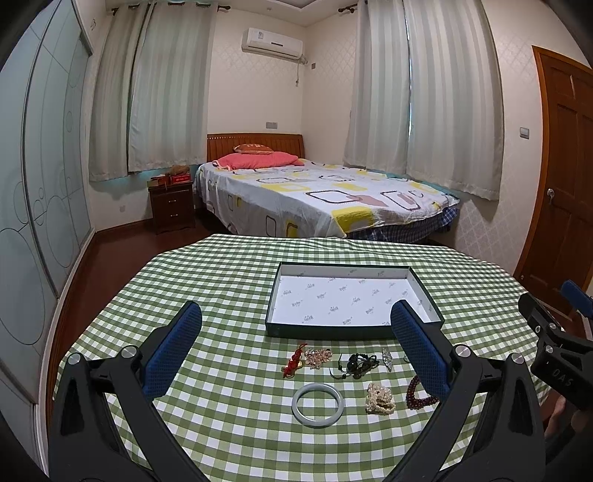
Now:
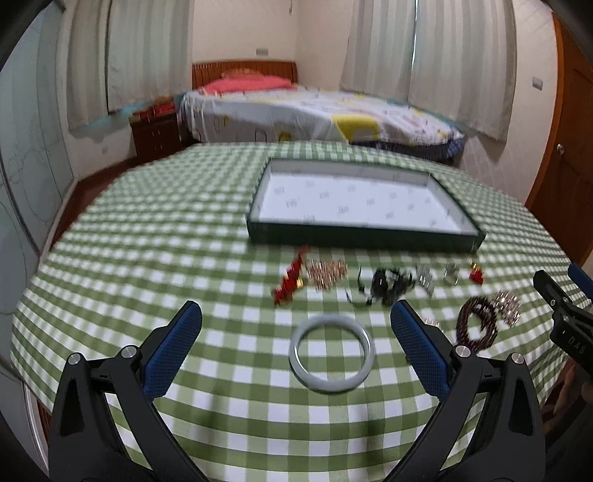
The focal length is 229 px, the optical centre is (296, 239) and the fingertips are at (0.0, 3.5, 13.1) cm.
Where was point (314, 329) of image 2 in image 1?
[307, 392]
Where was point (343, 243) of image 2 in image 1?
[331, 337]
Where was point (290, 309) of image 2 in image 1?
[293, 379]
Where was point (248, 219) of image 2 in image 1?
[266, 322]
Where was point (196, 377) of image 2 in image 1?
[235, 417]
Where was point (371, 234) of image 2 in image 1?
[351, 330]
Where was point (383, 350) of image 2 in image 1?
[350, 405]
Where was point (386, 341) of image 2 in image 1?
[352, 399]
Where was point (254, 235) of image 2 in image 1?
[269, 331]
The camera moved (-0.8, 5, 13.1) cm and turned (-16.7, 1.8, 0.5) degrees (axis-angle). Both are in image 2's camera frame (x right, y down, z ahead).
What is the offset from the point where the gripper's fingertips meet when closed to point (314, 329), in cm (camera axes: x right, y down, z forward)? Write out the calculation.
Match in image 1: (307, 392)
Lens distortion: too large to triangulate
Estimated depth ~ 18.5 cm
Right of the camera ~ 1.5 cm
Down from the camera ~ 7.8 cm
From the fingertips = (right, down, depth) - fingertips = (1.5, 7.8, 18.5) - (0.0, 3.5, 13.1) = (1.5, 4.3, 5.4) cm
Is that point where the fingertips would close? no
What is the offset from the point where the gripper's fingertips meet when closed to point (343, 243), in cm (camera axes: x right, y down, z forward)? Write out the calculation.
Match in image 1: (331, 337)
Lens distortion: too large to triangulate
Estimated depth ~ 26.0 cm
Right of the camera = (x - centre x) * depth / focal length = (343 - 296) * 26.0 / 229 = 5.3 cm
Down from the camera = (y - centre y) * depth / focal length = (243 - 239) * 26.0 / 229 = 0.5 cm
From the fingertips = (right, down, depth) - fingertips = (5.3, 0.5, 26.0) - (0.0, 3.5, 13.1) = (5.3, -3.0, 12.9) cm
Is that point where the fingertips would close? no
